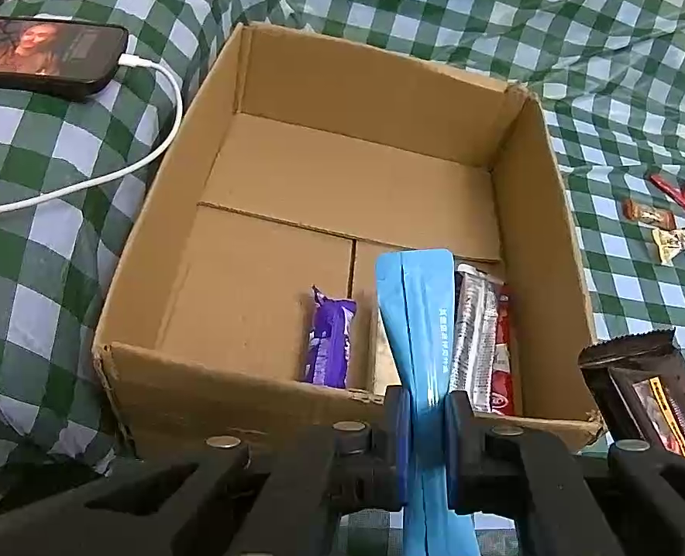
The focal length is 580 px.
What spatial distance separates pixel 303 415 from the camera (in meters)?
0.296

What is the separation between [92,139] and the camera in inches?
13.62

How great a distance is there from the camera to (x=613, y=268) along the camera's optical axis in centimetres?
56.7

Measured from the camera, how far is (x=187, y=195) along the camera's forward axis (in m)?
0.432

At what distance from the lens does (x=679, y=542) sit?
0.058 m

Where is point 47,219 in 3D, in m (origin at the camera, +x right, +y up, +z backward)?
(-0.172, 0.032, -0.301)

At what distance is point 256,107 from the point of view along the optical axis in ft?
1.819

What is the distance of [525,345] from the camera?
421mm

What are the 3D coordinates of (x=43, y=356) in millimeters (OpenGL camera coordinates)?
(-164, -43, -283)

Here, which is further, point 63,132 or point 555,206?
point 555,206

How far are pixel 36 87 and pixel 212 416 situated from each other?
23.9 centimetres

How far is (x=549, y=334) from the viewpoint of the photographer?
38.5 cm

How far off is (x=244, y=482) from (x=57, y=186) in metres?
0.285

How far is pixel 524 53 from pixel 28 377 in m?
0.722

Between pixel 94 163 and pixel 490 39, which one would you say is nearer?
pixel 94 163

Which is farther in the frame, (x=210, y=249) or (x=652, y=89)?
(x=652, y=89)

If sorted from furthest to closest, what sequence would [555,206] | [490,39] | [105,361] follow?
1. [490,39]
2. [555,206]
3. [105,361]

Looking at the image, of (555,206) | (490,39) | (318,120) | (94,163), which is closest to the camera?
(94,163)

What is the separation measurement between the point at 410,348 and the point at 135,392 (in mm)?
201

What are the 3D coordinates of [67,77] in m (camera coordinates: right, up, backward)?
(-0.184, 0.127, -0.330)

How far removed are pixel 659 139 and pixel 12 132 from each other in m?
0.809

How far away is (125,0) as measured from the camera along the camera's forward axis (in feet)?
1.392

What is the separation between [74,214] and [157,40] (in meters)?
0.195
